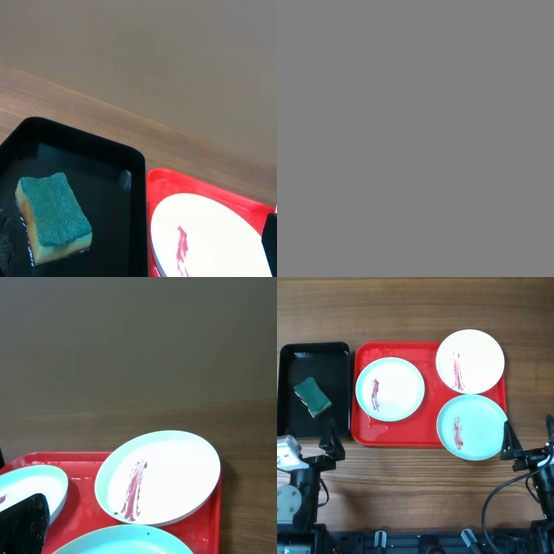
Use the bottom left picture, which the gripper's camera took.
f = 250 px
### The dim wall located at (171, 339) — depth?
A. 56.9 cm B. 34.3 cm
A

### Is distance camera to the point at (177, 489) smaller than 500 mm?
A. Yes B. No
A

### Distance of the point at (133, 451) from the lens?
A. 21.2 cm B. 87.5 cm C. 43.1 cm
C

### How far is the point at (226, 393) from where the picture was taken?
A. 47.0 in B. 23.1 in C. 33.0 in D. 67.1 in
B

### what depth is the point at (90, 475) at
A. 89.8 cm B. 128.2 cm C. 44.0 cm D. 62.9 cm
C

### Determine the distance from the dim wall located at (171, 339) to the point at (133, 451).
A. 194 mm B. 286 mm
B

